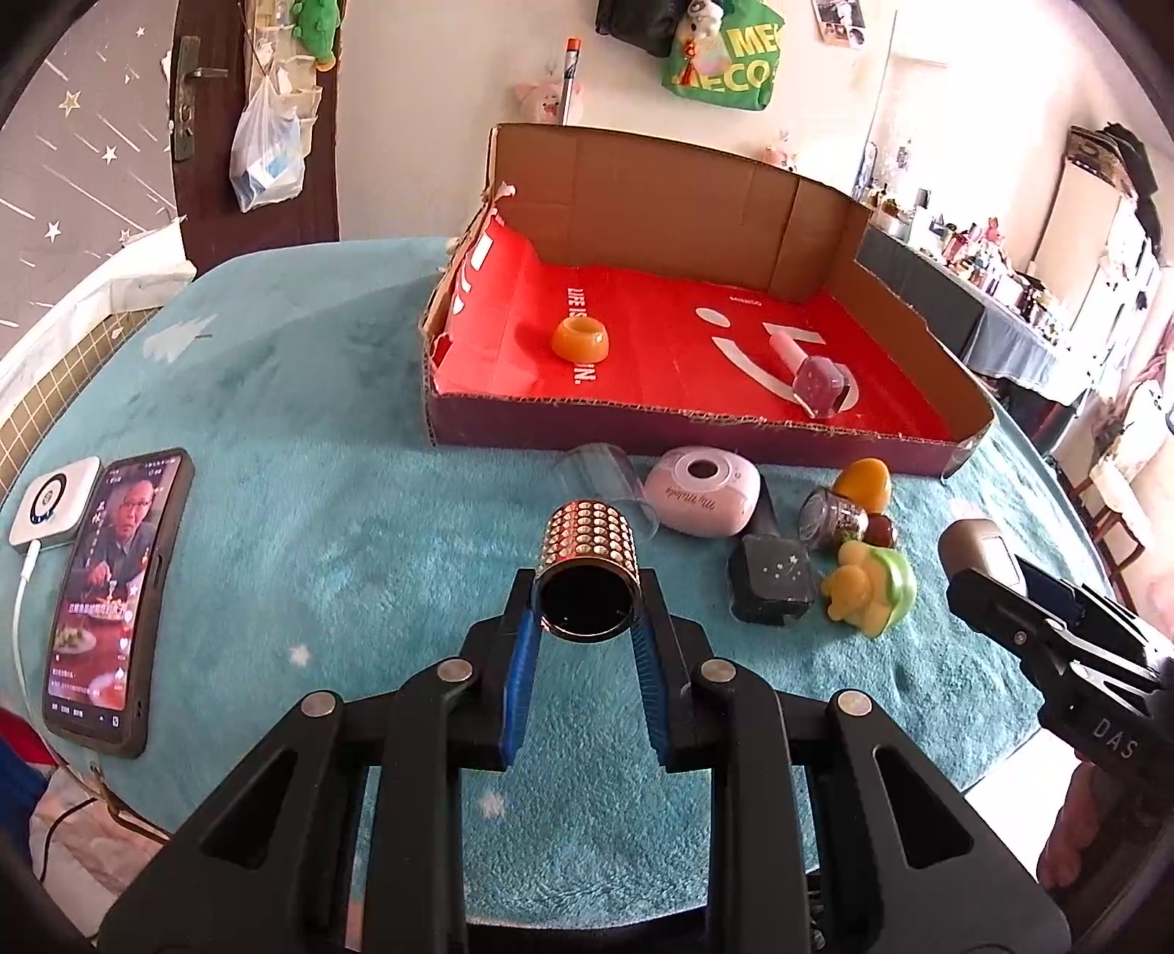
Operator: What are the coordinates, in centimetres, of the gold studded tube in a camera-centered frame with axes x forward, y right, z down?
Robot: (10.9, 0.1, 2.6)
